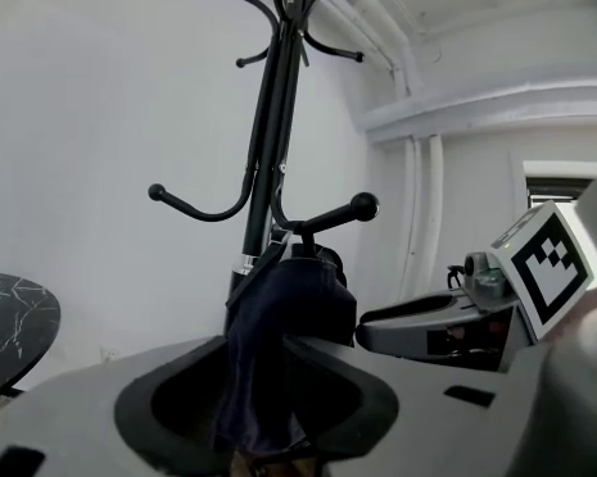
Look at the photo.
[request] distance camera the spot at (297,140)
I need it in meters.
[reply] ~1.053 m
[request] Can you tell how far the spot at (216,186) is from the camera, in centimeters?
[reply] ~78.3 cm
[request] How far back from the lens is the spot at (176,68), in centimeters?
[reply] ~59.6 cm
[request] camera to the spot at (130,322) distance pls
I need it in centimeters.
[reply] ~58.2 cm
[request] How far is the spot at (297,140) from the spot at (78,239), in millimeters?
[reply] ~1164 mm
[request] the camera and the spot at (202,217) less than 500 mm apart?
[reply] yes
